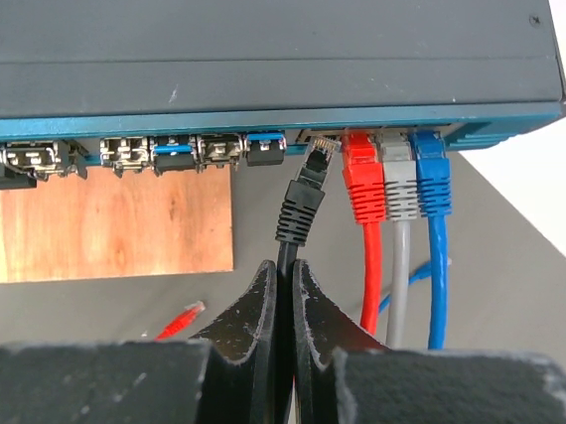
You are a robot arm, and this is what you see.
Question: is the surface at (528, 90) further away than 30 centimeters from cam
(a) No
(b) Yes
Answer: (a)

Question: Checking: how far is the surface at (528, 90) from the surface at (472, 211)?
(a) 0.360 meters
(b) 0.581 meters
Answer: (a)

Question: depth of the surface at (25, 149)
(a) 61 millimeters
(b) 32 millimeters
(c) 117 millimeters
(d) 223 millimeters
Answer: (c)

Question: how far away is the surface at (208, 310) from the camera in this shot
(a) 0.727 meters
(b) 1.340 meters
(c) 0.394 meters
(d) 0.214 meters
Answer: (c)

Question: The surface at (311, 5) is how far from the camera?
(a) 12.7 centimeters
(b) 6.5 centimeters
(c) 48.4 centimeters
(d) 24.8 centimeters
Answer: (a)

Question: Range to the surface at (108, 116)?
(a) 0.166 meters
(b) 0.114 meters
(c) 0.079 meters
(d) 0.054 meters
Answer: (b)

